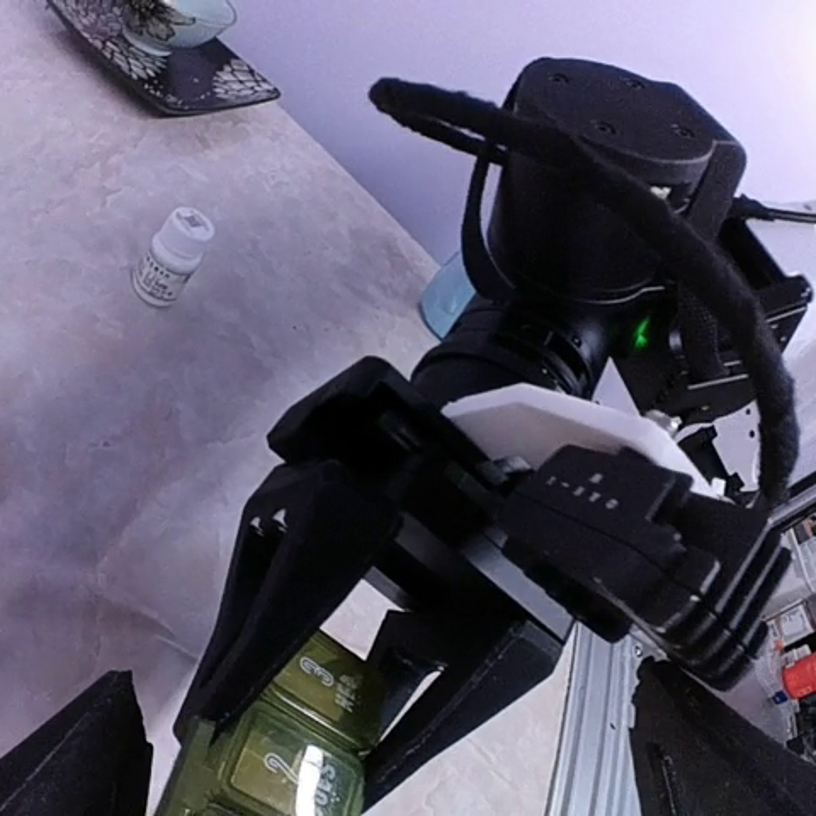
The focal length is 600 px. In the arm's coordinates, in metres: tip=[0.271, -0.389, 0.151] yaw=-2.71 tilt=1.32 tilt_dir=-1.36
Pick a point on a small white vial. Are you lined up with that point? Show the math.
Small white vial: pixel (172, 259)
Spot straight below the gripper: (250, 747)
Gap right in the image ≈ -0.050 m
Gap up in the image ≈ 0.230 m
Image right, in the arm's axes = (cos(yaw), sin(yaw)) = (cos(-2.71), sin(-2.71)) = (-0.908, -0.418)
Image up, in the arm's axes = (-sin(yaw), cos(yaw)) = (0.418, -0.908)
Move = gap right × image right + gap up × image up = -0.050 × (-0.908, -0.418) + 0.230 × (0.418, -0.908) = (0.142, -0.188) m
Target = tip + move = (0.271, -0.389) + (0.142, -0.188) = (0.413, -0.577) m
Distance to move = √(0.142² + (-0.188)²) = 0.236 m
Lined up (within 0.02 m)? 0.236 ≥ 0.02, so no
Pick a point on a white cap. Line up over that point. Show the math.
White cap: pixel (187, 230)
Spot straight below the gripper: (250, 747)
Gap right in the image ≈ -0.051 m
Gap up in the image ≈ 0.235 m
Image right, in the arm's axes = (cos(yaw), sin(yaw)) = (cos(-2.71), sin(-2.71)) = (-0.908, -0.418)
Image up, in the arm's axes = (-sin(yaw), cos(yaw)) = (0.418, -0.908)
Move = gap right × image right + gap up × image up = -0.051 × (-0.908, -0.418) + 0.235 × (0.418, -0.908) = (0.145, -0.192) m
Target = tip + move = (0.271, -0.389) + (0.145, -0.192) = (0.416, -0.581) m
Distance to move = √(0.145² + (-0.192)²) = 0.241 m
Lined up already (within 0.02 m)? 0.241 ≥ 0.02, so no
